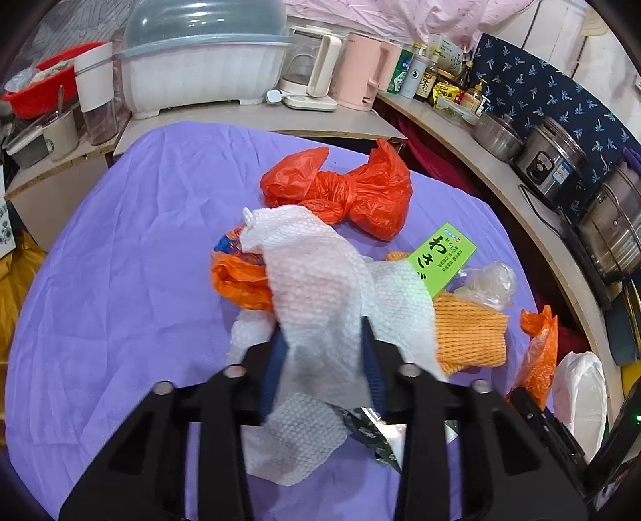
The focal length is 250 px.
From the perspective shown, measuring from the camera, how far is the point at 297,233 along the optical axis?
0.441 ft

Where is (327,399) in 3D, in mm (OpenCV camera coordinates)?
(3, 72, 113)

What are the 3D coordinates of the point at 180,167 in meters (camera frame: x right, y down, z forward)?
(-0.176, -0.115, 0.255)

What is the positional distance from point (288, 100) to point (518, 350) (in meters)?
0.67

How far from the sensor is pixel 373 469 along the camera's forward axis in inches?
5.03

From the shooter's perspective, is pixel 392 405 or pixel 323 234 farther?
pixel 323 234

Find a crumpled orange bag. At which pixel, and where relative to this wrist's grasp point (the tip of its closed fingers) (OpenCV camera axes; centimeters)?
(240, 277), offset (-3.9, -2.6, -1.4)

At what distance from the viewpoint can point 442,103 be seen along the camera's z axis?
0.66 meters

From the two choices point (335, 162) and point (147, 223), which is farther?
point (335, 162)

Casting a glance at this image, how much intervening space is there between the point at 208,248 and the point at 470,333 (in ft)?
0.82

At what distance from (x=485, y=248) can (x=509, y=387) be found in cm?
21.8

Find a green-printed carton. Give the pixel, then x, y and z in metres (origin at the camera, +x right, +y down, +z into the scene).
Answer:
(376,433), at (0.030, 0.093, 0.106)

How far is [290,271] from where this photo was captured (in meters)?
0.11

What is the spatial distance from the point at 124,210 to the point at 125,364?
16.4cm

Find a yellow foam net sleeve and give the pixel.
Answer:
[468,333]

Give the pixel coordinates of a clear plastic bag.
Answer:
(488,281)

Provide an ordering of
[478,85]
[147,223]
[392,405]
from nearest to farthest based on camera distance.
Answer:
[392,405]
[147,223]
[478,85]

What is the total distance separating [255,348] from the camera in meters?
0.09

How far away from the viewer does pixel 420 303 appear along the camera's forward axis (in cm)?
17.1

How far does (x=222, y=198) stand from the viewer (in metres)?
0.24

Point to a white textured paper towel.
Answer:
[316,289]

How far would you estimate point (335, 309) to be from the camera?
107 millimetres

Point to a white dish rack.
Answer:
[200,76]
